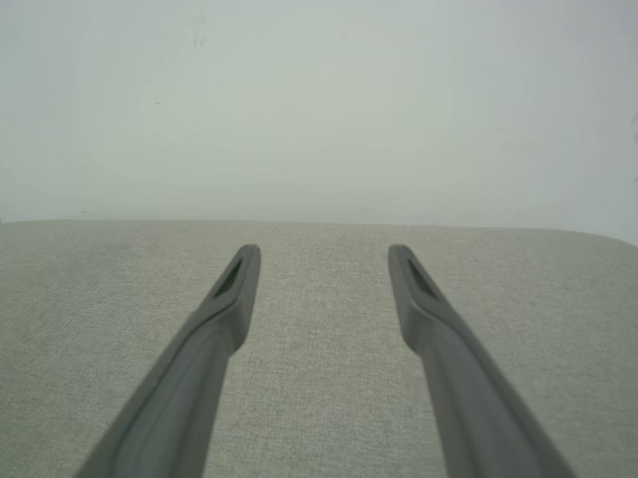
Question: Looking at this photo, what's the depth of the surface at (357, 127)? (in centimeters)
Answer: 55 centimeters

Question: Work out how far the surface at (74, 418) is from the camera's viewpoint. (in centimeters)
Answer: 23 centimeters

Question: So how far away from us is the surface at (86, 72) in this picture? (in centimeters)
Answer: 57 centimeters

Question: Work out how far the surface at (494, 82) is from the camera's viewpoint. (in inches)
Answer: 19 inches

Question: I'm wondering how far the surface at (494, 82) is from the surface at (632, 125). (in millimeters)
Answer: 235 millimeters

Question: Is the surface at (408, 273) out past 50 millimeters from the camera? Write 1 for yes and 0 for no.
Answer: 1

